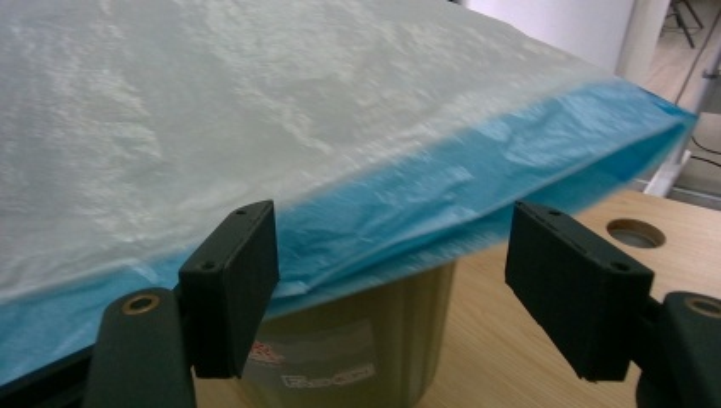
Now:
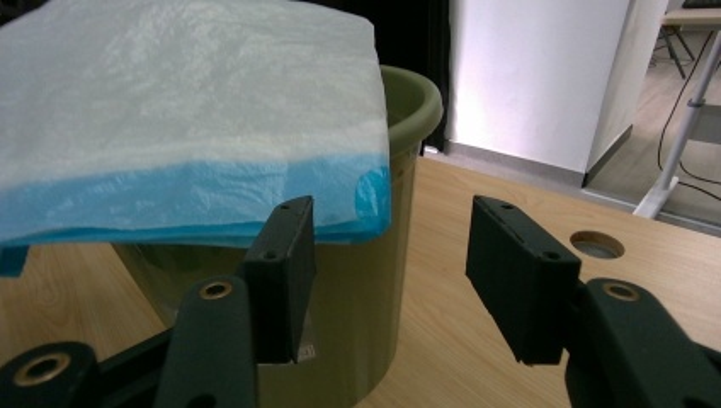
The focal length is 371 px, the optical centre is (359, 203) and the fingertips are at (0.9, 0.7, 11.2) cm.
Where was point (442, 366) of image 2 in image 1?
[491, 369]
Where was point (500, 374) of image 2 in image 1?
[552, 377]
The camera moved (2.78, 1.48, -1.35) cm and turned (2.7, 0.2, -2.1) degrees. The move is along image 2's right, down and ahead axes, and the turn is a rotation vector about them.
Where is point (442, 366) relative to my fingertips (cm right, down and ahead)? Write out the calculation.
In image 1: (491, 369)
Lens distortion: small
Without the rotation = (491, 369) rotated by (-2.7, -0.2, 2.1) degrees = (486, 395)
Shift in x = 486 - 442 = 44 px
Pixels from centre = 486 - 359 = 127 px
Depth = (focal length · move right - pixels from centre · move ahead) / shift = (371 · 2.78 - 127 · (-1.35)) / 44 = (1031.38 - (-171.45)) / 44 = 1202.83 / 44 = 27.3 cm
Right of the camera = (x - centre x) · depth / focal length = (442 - 359) · 27.3 / 371 = 6.1 cm
Down from the camera = (y - centre y) · depth / focal length = (366 - 203) · 27.3 / 371 = 12.0 cm
Offset = (right, down, depth) - fingertips = (6.1, 12.0, 27.3) - (0.9, 0.7, 11.2) = (5.2, 11.3, 16.1) cm
Would the fingertips close on that exact spot? no
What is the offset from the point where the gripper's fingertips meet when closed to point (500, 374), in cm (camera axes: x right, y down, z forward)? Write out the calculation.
In image 1: (552, 377)
Lens distortion: small
Without the rotation = (552, 377) rotated by (-2.7, -0.2, 2.1) degrees = (548, 406)
Shift in x = 548 - 500 = 48 px
Pixels from centre = 548 - 359 = 189 px
Depth = (focal length · move right - pixels from centre · move ahead) / shift = (371 · 2.78 - 189 · (-1.35)) / 48 = (1031.38 - (-255.15)) / 48 = 1286.53 / 48 = 26.8 cm
Right of the camera ≈ 10.2 cm
Down from the camera ≈ 12.5 cm
Offset = (right, down, depth) - fingertips = (10.2, 12.5, 26.8) - (0.9, 0.7, 11.2) = (9.3, 11.8, 15.6) cm
Would the fingertips close on that exact spot? no
